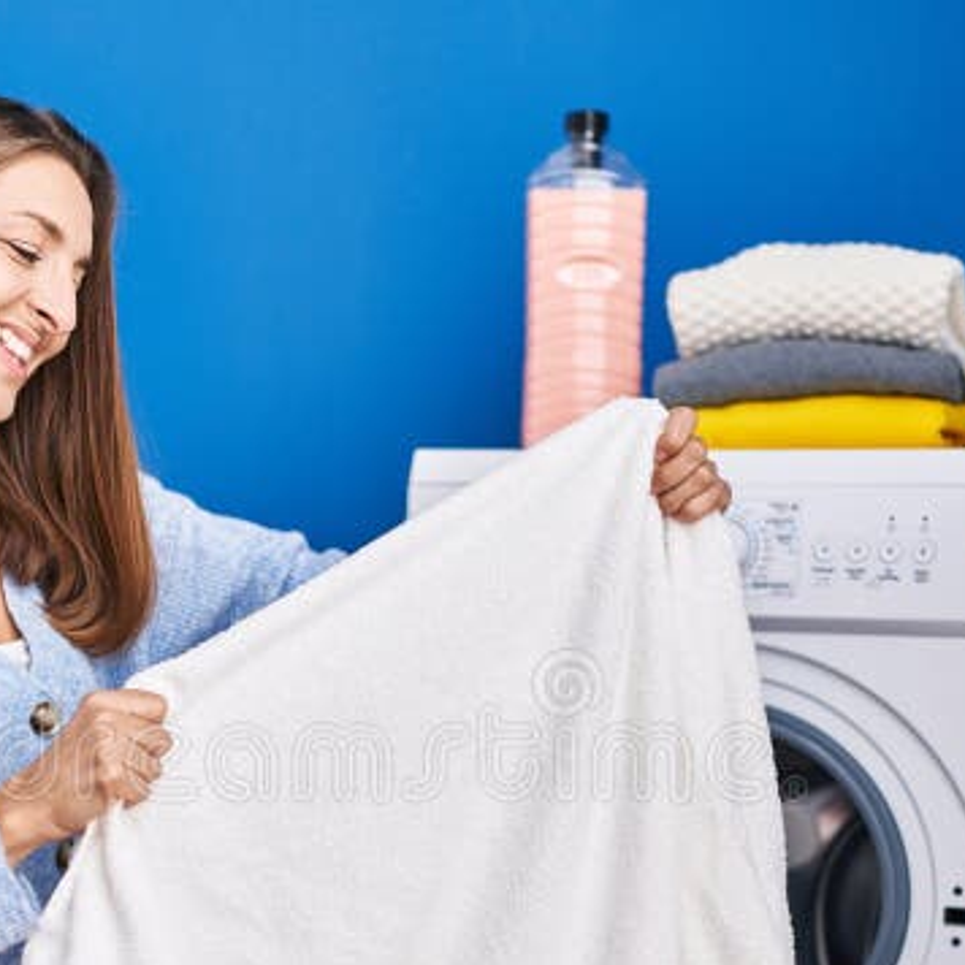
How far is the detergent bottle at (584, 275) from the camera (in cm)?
210.2
